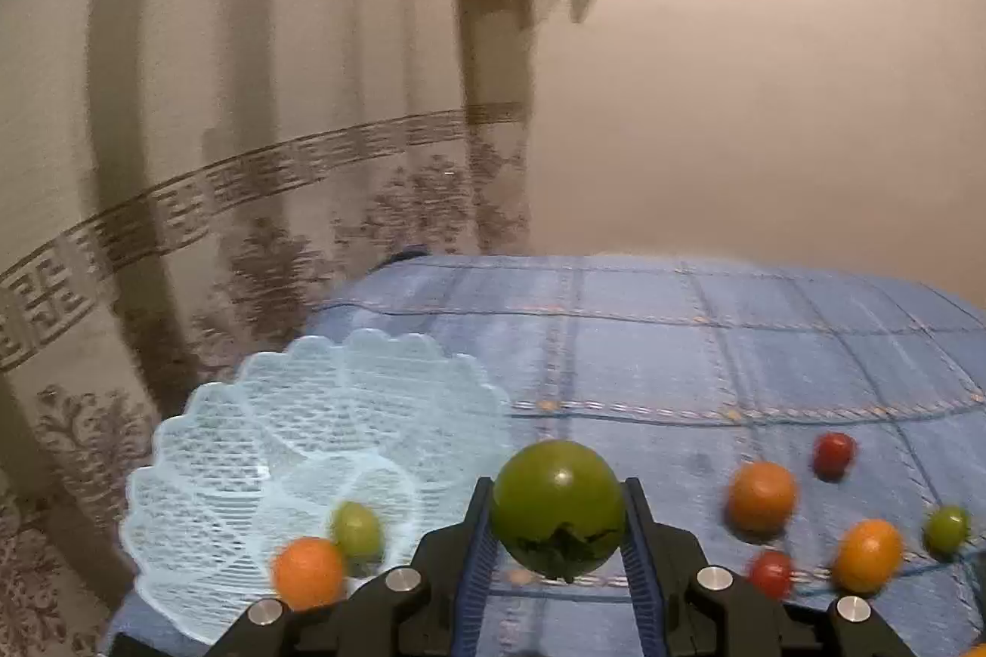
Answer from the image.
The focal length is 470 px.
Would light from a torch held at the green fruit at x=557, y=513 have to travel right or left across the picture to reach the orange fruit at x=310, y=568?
Left
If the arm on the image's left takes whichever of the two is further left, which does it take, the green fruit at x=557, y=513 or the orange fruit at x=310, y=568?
The orange fruit
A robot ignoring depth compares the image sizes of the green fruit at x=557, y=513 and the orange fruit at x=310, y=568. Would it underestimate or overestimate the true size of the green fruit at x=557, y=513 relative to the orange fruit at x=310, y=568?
Overestimate
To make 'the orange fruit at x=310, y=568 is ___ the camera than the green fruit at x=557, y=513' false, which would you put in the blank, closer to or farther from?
Closer to
